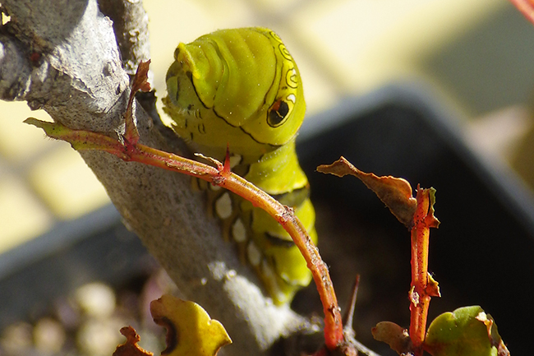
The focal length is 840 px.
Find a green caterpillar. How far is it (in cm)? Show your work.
Pixel: (257, 141)
Edge pixels: (218, 32), (289, 301)
Apparent size = √((289 - 218)² + (301 - 32)²) = 278 px
True size ≈ 2.5 cm
Distance = focal length × true size / apparent size = 840 × 2.5 / 278 = 7.6 cm
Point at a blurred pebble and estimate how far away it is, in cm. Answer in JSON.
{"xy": [96, 299], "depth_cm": 13.2}
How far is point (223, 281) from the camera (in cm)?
7.1
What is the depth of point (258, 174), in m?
0.080
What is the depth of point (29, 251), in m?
0.122
